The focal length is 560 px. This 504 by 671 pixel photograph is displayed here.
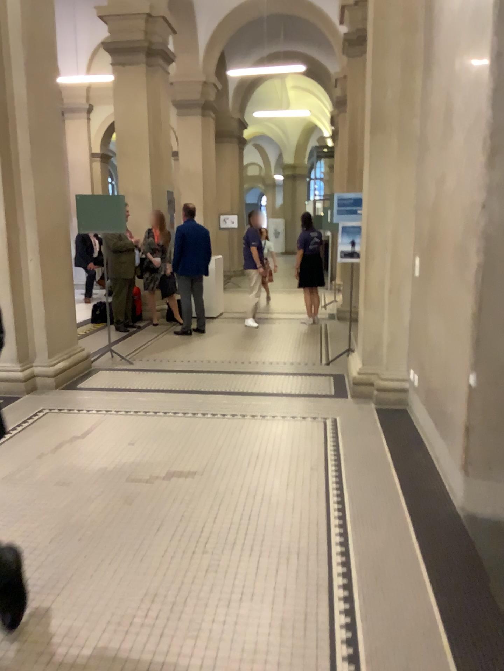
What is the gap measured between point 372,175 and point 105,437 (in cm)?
297

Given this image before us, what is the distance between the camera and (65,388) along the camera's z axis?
4.90 m

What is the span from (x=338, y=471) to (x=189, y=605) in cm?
141

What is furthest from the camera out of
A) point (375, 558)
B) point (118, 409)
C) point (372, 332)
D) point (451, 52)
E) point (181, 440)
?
point (372, 332)

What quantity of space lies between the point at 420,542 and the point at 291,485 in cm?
80

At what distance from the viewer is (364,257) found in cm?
482

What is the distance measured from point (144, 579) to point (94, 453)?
4.71ft

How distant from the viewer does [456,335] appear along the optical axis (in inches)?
114

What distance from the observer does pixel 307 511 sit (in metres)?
2.87

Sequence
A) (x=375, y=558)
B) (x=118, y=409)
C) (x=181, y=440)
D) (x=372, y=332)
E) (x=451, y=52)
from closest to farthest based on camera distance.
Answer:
(x=375, y=558)
(x=451, y=52)
(x=181, y=440)
(x=118, y=409)
(x=372, y=332)

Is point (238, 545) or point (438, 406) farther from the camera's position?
point (438, 406)

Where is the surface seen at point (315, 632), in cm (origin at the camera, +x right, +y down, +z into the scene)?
(23, 111, 204)

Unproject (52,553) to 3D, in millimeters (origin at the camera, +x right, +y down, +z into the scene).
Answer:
(-905, 1028, 2535)

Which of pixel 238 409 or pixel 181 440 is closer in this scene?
pixel 181 440

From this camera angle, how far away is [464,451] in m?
2.79

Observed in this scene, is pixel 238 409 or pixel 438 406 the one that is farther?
pixel 238 409

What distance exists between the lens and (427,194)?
3854mm

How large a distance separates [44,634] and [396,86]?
4.20 m

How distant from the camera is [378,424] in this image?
13.5 feet

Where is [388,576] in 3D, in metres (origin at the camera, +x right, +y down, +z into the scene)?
(0.58, 1.05, 2.35)

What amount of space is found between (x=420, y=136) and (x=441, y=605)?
10.1ft

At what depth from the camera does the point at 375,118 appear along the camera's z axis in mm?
4562

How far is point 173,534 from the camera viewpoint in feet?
8.78
